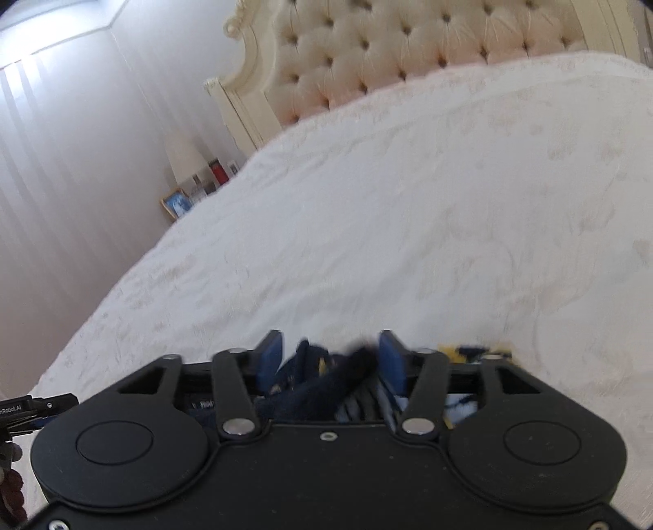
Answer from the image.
Please verify whether the lens is less than 90 cm from the spot at pixel column 174, row 209. Answer yes or no. Answer: No
How far away from the viewer does the spot at pixel column 122, row 189 sit? Round it. Reply in plain English. Answer: The spot at pixel column 122, row 189 sits about 121 cm away.
By how much does the camera's distance to the spot at pixel column 141, row 79 exceed its distance to the spot at pixel column 234, row 338? Round it. Reply in plain English. Answer: The spot at pixel column 141, row 79 is 87 cm farther back.
Who is nearer to the camera, the spot at pixel column 523, row 56 or the spot at pixel column 112, row 188? Reply in plain English. Answer: Going with the spot at pixel column 523, row 56.
Camera distance of the spot at pixel column 243, row 97? Round it. Reply in plain English. Answer: Maybe 111 cm.
